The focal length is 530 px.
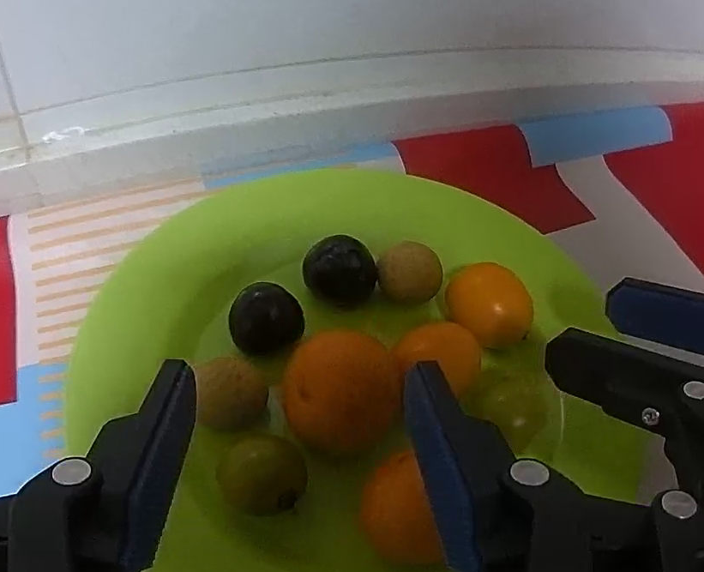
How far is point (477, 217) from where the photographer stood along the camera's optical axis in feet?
0.802

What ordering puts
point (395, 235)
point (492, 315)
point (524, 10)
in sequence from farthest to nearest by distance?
point (524, 10) → point (395, 235) → point (492, 315)

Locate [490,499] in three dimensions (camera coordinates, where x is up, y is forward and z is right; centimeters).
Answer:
(-3.4, 7.8, 2.3)

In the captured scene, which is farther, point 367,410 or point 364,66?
point 364,66

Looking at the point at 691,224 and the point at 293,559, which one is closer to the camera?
the point at 293,559

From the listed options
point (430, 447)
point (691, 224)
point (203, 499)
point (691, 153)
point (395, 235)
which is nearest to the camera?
point (430, 447)

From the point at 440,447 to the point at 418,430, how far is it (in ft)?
0.050

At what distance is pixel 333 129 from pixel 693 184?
262 mm

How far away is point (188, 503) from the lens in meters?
0.156

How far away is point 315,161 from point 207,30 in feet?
0.285

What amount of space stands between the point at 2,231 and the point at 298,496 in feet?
0.613

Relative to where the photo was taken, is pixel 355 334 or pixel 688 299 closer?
pixel 688 299

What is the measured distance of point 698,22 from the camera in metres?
0.325

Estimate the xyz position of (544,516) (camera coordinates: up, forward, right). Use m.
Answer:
(-0.035, 0.071, 0.030)

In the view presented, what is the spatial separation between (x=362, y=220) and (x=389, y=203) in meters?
0.016

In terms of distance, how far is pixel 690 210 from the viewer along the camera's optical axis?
29.8cm

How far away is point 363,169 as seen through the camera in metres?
0.259

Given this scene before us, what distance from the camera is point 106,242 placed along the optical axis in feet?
0.737

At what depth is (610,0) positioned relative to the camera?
0.921 feet

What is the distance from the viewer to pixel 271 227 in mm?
232

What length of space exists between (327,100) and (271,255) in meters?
0.090

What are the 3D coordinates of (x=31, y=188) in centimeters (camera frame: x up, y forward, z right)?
(4.5, 21.8, -15.5)

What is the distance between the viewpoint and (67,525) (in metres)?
0.064
